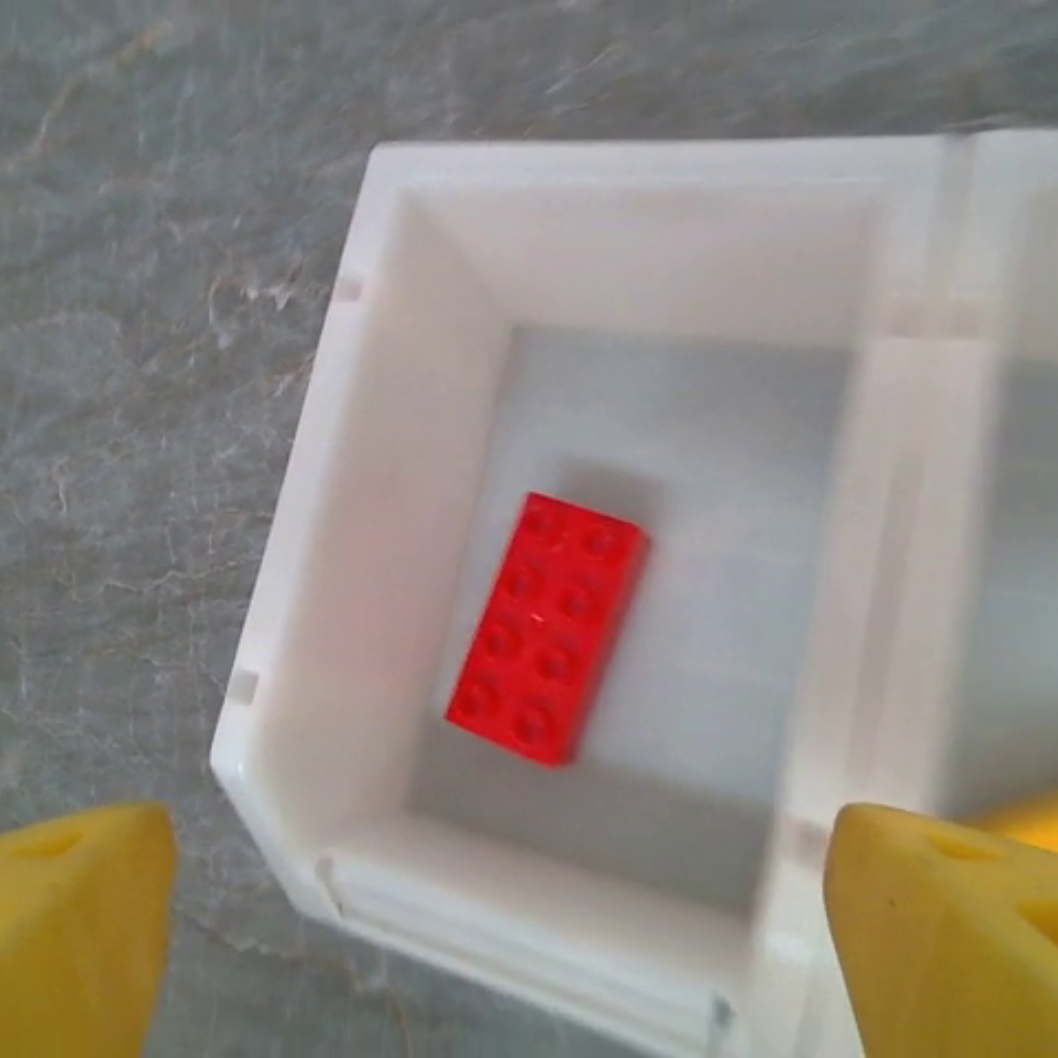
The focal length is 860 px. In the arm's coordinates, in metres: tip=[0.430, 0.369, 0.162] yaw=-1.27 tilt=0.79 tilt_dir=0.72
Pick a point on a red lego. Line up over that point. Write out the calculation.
Red lego: at (571, 563)
Spot straight below the gripper: (706, 787)
Offset right in the image ≈ -0.028 m
Offset up in the image ≈ 0.055 m
Image right, in the arm's axes = (cos(yaw), sin(yaw)) = (cos(-1.27), sin(-1.27)) = (0.296, -0.955)
Image up, in the arm's axes = (-sin(yaw), cos(yaw)) = (0.955, 0.296)
Move = offset right × image right + offset up × image up = -0.028 × (0.296, -0.955) + 0.055 × (0.955, 0.296) = (0.044, 0.043) m
Goal = tip + move = (0.430, 0.369) + (0.044, 0.043) = (0.474, 0.412) m
Distance to move = √(0.044² + 0.043²) = 0.062 m
Lined up already (within 0.02 m)? 0.062 ≥ 0.02, so no
